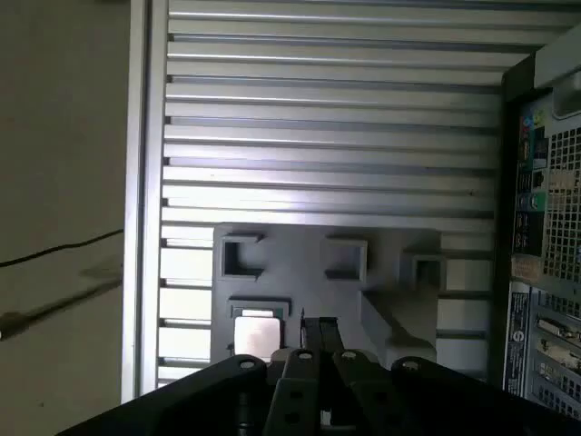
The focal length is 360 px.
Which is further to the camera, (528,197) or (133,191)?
(133,191)

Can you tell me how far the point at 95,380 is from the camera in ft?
3.971

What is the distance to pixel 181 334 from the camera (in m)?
0.356

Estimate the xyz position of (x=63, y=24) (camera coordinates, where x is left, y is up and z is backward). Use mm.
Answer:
(746, 648, -1159)

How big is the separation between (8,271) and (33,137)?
0.453m

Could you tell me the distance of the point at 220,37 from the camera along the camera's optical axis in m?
0.346

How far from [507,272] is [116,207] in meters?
1.151

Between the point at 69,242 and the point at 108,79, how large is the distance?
0.553 meters

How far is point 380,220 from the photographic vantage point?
34.7 cm

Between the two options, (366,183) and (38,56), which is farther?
(38,56)

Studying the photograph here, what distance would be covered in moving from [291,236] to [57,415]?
1.365 m

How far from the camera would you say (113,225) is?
117.7cm

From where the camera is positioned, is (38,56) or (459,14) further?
(38,56)

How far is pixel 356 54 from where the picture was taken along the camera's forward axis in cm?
34.2

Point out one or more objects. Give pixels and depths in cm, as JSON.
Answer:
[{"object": "pale square chip", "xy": [259, 335], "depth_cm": 33.2}]

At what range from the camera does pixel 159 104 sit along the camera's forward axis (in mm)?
348

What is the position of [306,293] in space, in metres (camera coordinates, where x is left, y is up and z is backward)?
(-0.014, -0.068, -0.345)

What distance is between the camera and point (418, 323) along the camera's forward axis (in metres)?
0.346
